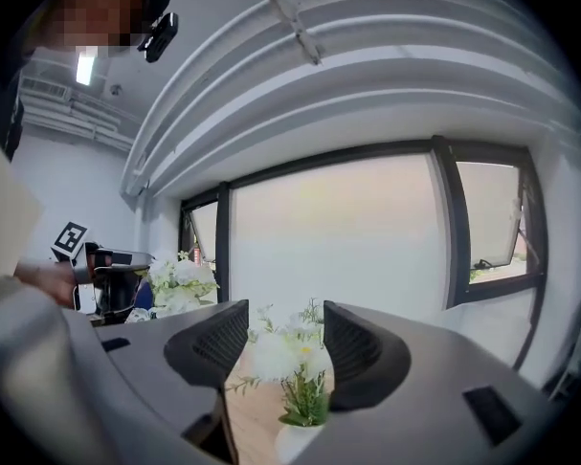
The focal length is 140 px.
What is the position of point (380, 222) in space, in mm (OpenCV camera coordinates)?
(503, -54, 739)

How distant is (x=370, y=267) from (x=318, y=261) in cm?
31.0

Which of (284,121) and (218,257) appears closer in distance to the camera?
(284,121)

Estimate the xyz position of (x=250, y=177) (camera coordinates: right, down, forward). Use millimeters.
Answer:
(-318, -438, 1080)

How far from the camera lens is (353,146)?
745mm

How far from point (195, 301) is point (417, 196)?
102.2cm

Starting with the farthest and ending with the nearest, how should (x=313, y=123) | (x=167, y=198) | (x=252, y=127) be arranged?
1. (x=167, y=198)
2. (x=252, y=127)
3. (x=313, y=123)

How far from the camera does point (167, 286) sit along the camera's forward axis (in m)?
0.174

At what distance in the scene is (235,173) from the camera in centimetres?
104.3

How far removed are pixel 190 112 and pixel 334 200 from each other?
102.1 centimetres

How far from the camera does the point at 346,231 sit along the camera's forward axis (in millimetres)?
822

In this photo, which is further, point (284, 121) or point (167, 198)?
point (167, 198)

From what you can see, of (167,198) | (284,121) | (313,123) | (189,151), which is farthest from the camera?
(167,198)

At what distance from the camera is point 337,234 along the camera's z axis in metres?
0.842

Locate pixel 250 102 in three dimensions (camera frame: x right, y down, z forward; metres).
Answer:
(-0.220, -0.726, 0.626)

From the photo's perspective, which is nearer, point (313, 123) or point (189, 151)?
point (313, 123)

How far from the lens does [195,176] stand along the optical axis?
101.4 centimetres

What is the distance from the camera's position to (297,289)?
0.929m

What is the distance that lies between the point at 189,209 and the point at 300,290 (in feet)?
5.056

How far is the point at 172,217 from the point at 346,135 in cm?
192.8

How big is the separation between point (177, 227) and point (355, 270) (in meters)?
1.921

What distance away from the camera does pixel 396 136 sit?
1.970 feet

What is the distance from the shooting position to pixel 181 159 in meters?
1.031
